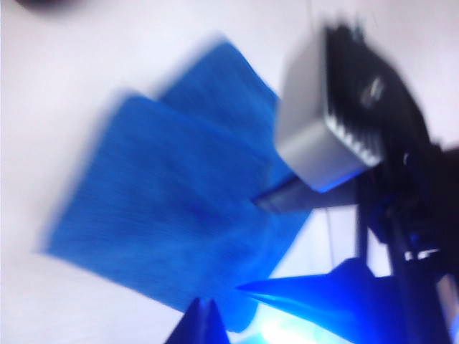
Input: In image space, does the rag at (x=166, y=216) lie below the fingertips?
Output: no
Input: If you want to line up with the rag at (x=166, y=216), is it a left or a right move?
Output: left
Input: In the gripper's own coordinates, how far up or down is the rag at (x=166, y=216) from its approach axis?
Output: down 5.3 centimeters
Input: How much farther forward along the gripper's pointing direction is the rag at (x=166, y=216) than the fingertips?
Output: 11.3 centimeters
